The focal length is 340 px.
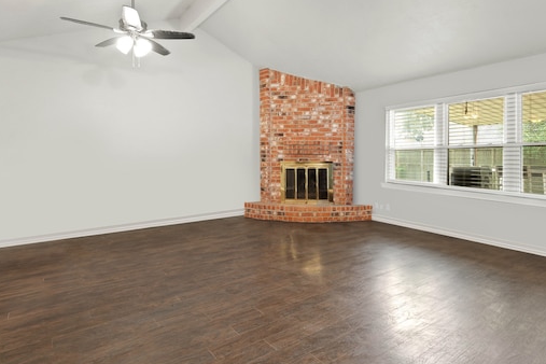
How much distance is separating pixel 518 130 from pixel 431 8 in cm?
188

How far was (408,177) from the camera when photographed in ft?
18.2

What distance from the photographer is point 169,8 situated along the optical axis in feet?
15.8

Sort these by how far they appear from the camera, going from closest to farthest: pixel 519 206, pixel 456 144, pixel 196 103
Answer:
1. pixel 519 206
2. pixel 456 144
3. pixel 196 103

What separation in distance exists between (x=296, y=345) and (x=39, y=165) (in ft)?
13.6

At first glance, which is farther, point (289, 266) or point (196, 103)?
point (196, 103)

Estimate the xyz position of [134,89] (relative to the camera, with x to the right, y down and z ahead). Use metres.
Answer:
(-2.13, -1.41, 5.16)

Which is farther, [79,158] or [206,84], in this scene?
[206,84]

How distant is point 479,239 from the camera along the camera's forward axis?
4.50 meters

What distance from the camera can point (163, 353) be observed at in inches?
80.2

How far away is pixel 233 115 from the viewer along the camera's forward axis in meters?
6.21

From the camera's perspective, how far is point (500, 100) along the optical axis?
4.34 meters

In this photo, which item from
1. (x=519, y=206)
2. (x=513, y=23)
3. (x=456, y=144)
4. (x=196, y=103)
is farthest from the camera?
(x=196, y=103)

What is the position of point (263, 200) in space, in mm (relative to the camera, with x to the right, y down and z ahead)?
(-187, 348, 6414)

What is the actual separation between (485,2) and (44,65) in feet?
17.0

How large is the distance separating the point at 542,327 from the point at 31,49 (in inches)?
234

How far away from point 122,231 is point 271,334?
3658 millimetres

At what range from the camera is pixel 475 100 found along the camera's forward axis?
458cm

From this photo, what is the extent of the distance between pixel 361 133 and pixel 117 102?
4.05 m

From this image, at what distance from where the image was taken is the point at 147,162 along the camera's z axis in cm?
533

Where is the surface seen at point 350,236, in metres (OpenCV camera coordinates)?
(1.08, 0.76, 4.83)

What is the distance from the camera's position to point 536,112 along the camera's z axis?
4032 millimetres

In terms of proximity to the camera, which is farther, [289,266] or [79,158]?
[79,158]
